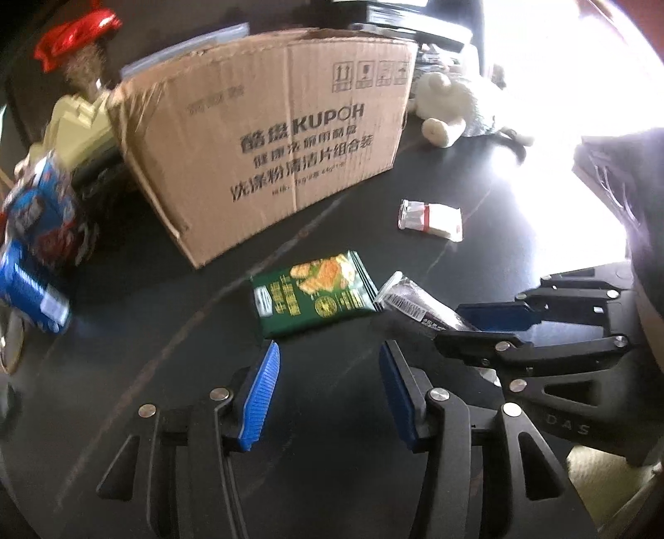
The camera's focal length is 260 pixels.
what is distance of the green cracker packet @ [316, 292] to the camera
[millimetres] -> 174
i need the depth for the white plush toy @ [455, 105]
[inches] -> 11
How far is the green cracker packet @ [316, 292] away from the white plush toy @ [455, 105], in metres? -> 0.36
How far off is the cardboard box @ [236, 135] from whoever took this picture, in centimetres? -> 13
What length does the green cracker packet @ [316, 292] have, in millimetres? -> 85
